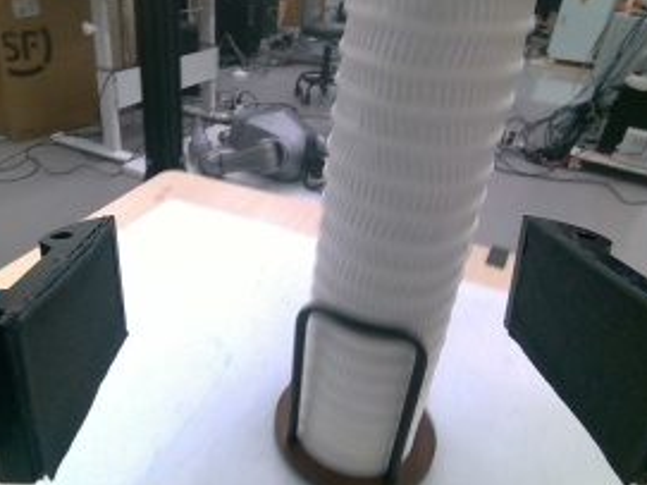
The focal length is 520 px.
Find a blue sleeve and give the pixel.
I can't see the blue sleeve here.
Find the holder and give the pixel.
(x=359, y=440)
